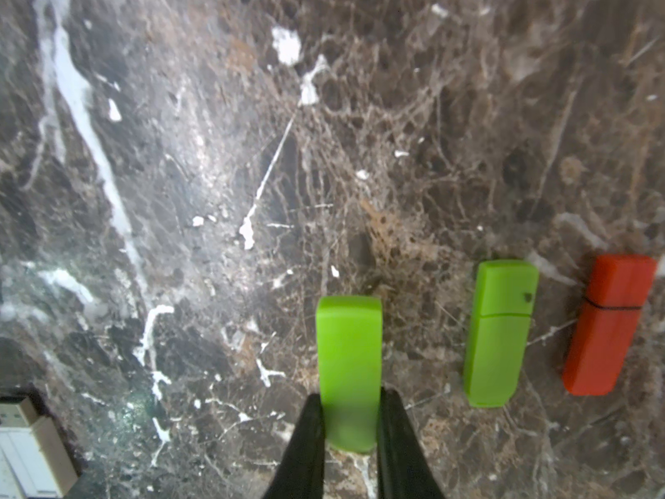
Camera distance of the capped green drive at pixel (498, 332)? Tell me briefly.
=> Looks like 3.9 inches.
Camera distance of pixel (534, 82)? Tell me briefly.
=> Looks like 3.1 inches.
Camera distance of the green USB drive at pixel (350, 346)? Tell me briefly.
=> Looks like 3.0 inches.
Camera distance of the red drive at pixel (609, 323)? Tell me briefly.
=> Looks like 3.7 inches.
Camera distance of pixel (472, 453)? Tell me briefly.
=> Looks like 5.1 inches.
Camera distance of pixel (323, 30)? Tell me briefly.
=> Looks like 3.2 inches.
